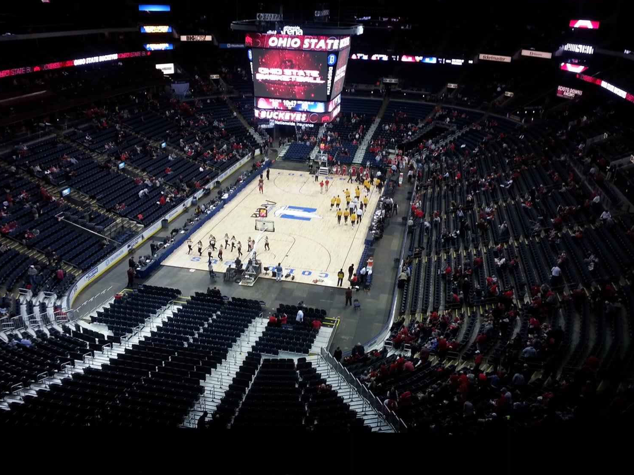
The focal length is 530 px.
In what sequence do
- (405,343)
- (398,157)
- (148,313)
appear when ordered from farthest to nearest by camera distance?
(398,157) → (148,313) → (405,343)

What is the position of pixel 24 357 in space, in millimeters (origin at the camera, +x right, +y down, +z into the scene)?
(-9045, 3702, 16508)

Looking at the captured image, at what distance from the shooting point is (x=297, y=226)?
105ft

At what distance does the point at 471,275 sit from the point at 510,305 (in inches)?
131

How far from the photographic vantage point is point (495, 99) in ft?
161

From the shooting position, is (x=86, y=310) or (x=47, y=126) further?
(x=47, y=126)

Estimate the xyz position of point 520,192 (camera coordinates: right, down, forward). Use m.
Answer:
(11.42, -2.52, 29.95)

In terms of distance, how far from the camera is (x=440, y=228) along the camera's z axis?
2895 centimetres

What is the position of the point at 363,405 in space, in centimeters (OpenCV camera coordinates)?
(127, 457, 1451)

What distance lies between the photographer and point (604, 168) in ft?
88.4

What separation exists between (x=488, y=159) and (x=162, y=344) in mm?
27161

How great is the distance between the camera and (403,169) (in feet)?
142

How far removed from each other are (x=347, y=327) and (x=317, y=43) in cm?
1494

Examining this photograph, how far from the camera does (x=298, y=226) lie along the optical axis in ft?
105

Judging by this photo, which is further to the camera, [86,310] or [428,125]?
[428,125]

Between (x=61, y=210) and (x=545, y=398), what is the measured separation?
25838 millimetres

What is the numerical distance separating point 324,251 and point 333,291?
4.45 meters

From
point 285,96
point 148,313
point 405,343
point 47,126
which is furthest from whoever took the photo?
point 47,126

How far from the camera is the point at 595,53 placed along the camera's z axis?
128 ft

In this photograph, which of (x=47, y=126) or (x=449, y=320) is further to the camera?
(x=47, y=126)

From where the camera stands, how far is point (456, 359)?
55.0 feet

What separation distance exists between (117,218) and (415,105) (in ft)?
109

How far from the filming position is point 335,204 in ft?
116
